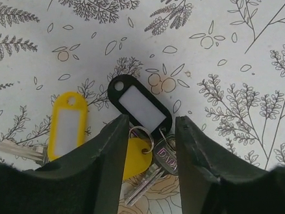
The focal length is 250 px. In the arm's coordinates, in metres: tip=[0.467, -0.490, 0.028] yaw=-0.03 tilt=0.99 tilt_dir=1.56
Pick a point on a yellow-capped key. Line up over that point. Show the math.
Yellow-capped key: at (131, 157)
Going straight down, the gripper lands at: (151, 121)
Gap right in the picture ≈ -0.011 m
Gap up in the picture ≈ -0.021 m
Picture right, in the arm's axes = (cos(yaw), sin(yaw)) = (cos(-0.03), sin(-0.03)) = (1.000, -0.030)
Picture up, in the arm's axes = (-sin(yaw), cos(yaw)) = (0.030, 1.000)
Move = gap right · picture right + gap up · picture up = -0.011 · (1.000, -0.030) + (-0.021) · (0.030, 1.000) = (-0.012, -0.021) m
Goal = tip + move = (0.467, -0.490) + (-0.012, -0.021) = (0.455, -0.511) m
Length of the move = √((-0.012)² + (-0.021)²) = 0.024 m
Lined up before moving (within 0.02 m)? 0.024 ≥ 0.02, so no
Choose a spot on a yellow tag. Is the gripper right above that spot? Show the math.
Yellow tag: at (67, 125)
Going straight down, the gripper lands at: (151, 121)
Gap right in the picture ≈ -0.053 m
Gap up in the picture ≈ -0.003 m
Picture right, in the arm's axes = (cos(yaw), sin(yaw)) = (cos(-0.03), sin(-0.03)) = (1.000, -0.030)
Picture up, in the arm's axes = (-sin(yaw), cos(yaw)) = (0.030, 1.000)
Move = gap right · picture right + gap up · picture up = -0.053 · (1.000, -0.030) + (-0.003) · (0.030, 1.000) = (-0.053, -0.001) m
Goal = tip + move = (0.467, -0.490) + (-0.053, -0.001) = (0.414, -0.491) m
Length of the move = √((-0.053)² + (-0.001)²) = 0.053 m
Lined up (within 0.02 m)? 0.053 ≥ 0.02, so no
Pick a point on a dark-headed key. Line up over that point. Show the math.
Dark-headed key: at (168, 158)
Going straight down, the gripper lands at: (151, 121)
Gap right in the picture ≈ 0.012 m
Gap up in the picture ≈ -0.023 m
Picture right, in the arm's axes = (cos(yaw), sin(yaw)) = (cos(-0.03), sin(-0.03)) = (1.000, -0.030)
Picture up, in the arm's axes = (-sin(yaw), cos(yaw)) = (0.030, 1.000)
Move = gap right · picture right + gap up · picture up = 0.012 · (1.000, -0.030) + (-0.023) · (0.030, 1.000) = (0.011, -0.023) m
Goal = tip + move = (0.467, -0.490) + (0.011, -0.023) = (0.478, -0.513) m
Length of the move = √(0.011² + (-0.023)²) = 0.025 m
Lined up before moving (within 0.02 m)? 0.025 ≥ 0.02, so no
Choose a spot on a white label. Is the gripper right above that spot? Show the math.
White label: at (139, 103)
Going straight down, the gripper lands at: (151, 121)
Gap right in the picture ≈ -0.007 m
Gap up in the picture ≈ 0.012 m
Picture right, in the arm's axes = (cos(yaw), sin(yaw)) = (cos(-0.03), sin(-0.03)) = (1.000, -0.030)
Picture up, in the arm's axes = (-sin(yaw), cos(yaw)) = (0.030, 1.000)
Move = gap right · picture right + gap up · picture up = -0.007 · (1.000, -0.030) + 0.012 · (0.030, 1.000) = (-0.007, 0.012) m
Goal = tip + move = (0.467, -0.490) + (-0.007, 0.012) = (0.460, -0.478) m
Length of the move = √((-0.007)² + 0.012²) = 0.014 m
Lined up (within 0.02 m)? 0.014 < 0.02, so yes
